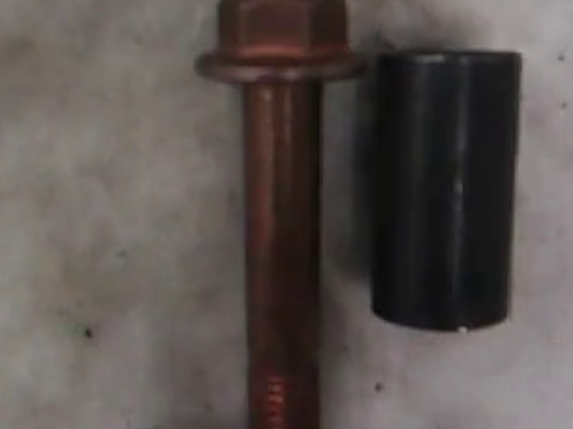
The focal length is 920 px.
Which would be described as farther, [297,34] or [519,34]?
[519,34]

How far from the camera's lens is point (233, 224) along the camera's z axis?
122 mm

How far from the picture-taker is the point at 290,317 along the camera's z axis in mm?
117

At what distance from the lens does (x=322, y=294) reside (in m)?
0.127

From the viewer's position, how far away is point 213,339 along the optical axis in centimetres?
12.5

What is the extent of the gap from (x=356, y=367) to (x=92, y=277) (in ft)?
0.128

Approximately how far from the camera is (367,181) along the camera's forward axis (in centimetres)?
12.5

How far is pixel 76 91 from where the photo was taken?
0.115 m

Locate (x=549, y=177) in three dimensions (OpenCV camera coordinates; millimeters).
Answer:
(37, -5, 131)

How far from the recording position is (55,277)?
0.119m

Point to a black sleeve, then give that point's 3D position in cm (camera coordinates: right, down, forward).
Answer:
[448,190], at (2.0, -0.3, 11.2)

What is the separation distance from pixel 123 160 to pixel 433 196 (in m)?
0.039

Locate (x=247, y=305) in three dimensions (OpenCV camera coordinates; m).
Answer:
(-0.005, 0.012, 0.120)

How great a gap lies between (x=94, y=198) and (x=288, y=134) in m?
0.027

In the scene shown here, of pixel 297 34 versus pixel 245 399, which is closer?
pixel 297 34

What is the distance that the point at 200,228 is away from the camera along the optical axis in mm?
122
